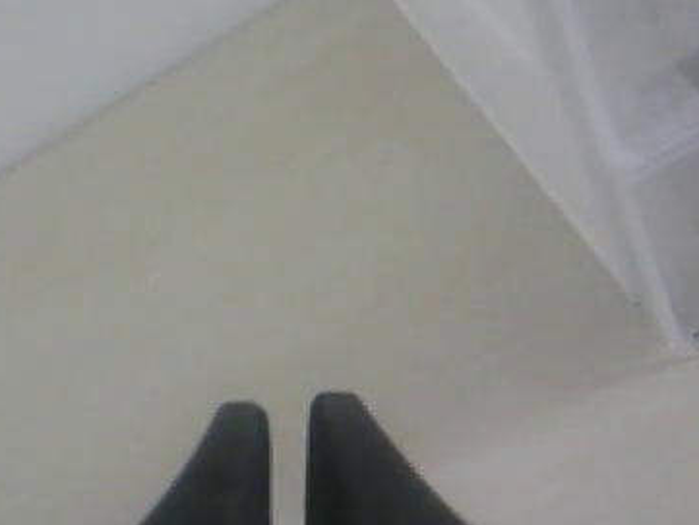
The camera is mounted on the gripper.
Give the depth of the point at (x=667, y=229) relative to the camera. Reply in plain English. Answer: Depth: 8.7 in.
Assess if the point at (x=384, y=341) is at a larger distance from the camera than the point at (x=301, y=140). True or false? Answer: False
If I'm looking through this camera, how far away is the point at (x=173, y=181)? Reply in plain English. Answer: It's roughly 15.1 in from the lens.
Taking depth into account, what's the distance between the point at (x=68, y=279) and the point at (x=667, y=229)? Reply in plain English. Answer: Around 9.3 in, point to point.
